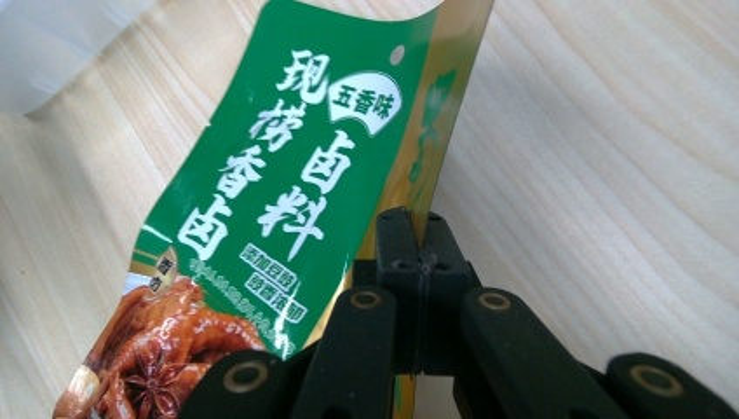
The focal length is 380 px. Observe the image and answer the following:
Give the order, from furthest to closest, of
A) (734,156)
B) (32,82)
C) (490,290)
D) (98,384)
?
(32,82), (98,384), (734,156), (490,290)

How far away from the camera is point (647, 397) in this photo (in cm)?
4.9

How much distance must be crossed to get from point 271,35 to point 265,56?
11 mm

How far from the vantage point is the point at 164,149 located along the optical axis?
188 mm

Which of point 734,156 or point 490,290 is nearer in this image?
point 490,290

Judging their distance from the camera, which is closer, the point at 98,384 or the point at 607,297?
the point at 607,297

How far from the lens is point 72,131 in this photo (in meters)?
0.201

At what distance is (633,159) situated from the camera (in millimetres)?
143

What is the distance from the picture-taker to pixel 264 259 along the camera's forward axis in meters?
0.143

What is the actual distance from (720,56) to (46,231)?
0.313 metres

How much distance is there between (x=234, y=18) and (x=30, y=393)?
20.9 cm

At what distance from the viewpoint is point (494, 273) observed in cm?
14.7

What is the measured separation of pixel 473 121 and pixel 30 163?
0.232 m

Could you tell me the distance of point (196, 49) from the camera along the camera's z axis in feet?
0.632

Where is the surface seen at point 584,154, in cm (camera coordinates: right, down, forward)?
(8.4, -2.1, 14.7)

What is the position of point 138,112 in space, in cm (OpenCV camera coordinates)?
(-11.9, -5.0, 19.4)

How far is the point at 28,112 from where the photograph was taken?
0.209 meters
